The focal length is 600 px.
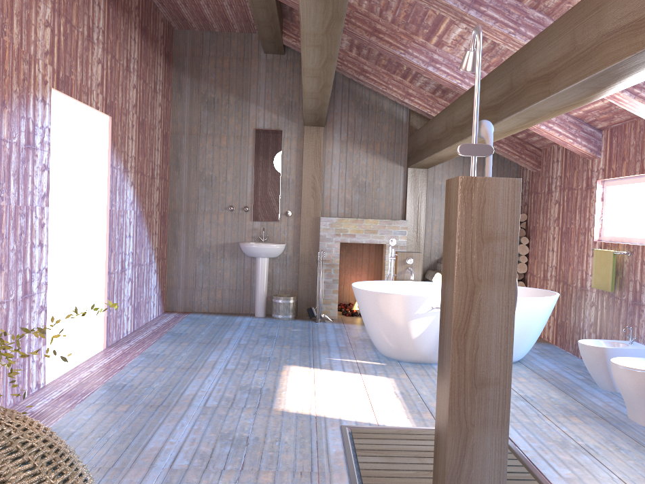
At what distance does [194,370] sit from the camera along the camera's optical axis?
4.96 metres

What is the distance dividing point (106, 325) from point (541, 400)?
3.86m

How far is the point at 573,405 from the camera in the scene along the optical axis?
14.2 feet

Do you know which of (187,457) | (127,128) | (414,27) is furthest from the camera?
(127,128)

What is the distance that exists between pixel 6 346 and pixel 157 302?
237 inches

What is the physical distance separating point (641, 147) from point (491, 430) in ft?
11.5

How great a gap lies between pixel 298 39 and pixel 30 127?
12.7ft

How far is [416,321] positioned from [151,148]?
369 centimetres

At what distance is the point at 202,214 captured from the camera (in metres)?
7.85

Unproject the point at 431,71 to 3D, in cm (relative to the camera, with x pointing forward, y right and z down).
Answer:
(563, 103, -159)

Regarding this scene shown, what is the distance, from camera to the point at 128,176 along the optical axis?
613 centimetres

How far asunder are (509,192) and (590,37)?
94 centimetres

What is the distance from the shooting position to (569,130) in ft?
18.5

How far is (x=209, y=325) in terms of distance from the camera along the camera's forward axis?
6.94 metres

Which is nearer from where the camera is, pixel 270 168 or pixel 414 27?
pixel 414 27

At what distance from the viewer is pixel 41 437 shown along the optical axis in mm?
1589

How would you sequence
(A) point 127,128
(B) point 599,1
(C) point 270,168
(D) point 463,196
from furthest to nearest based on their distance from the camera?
1. (C) point 270,168
2. (A) point 127,128
3. (B) point 599,1
4. (D) point 463,196

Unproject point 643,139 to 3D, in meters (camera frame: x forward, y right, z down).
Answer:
(4.93, 2.64, -0.84)

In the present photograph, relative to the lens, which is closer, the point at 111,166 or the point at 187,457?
the point at 187,457

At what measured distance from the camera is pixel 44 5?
4.17 metres

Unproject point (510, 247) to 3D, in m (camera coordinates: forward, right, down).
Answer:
(2.45, 0.77, 0.02)

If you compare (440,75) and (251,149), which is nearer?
(440,75)

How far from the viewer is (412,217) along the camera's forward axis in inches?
308
